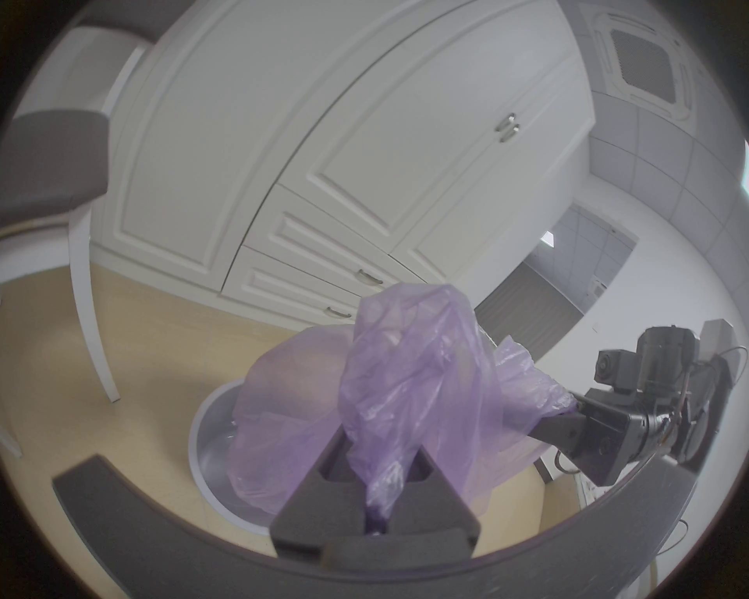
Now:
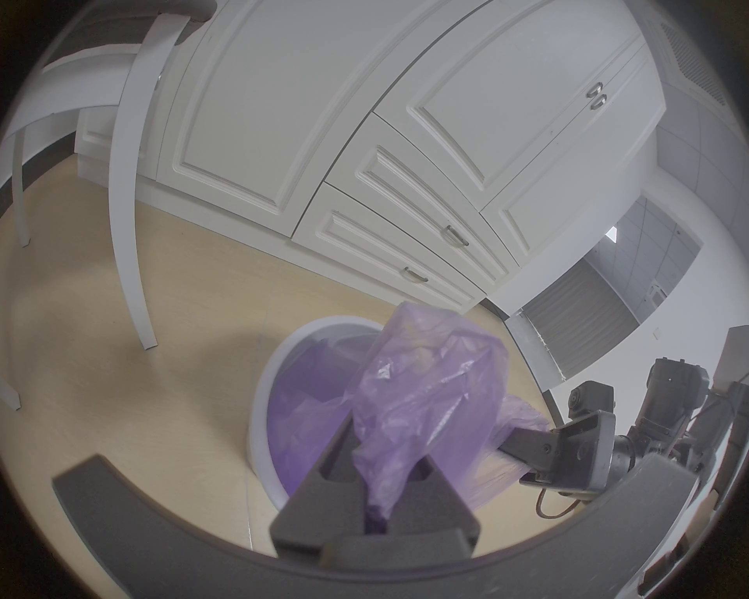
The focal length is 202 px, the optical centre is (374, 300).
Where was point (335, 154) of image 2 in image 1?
[248, 221]
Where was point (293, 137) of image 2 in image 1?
[212, 209]
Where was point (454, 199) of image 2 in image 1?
[362, 247]
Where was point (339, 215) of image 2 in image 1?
[260, 270]
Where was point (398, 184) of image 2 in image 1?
[308, 241]
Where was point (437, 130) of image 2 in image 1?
[337, 191]
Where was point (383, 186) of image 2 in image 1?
[294, 244]
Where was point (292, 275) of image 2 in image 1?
[226, 324]
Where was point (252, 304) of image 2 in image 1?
[191, 356]
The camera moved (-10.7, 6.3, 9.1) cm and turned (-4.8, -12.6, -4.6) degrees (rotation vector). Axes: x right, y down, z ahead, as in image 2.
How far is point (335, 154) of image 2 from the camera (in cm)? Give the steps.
Match in image 1: (248, 221)
Lens distortion: too large to triangulate
Estimated depth: about 37.2 cm
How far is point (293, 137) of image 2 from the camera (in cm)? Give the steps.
Match in image 1: (212, 209)
Lens distortion: too large to triangulate
Estimated depth: about 32.8 cm
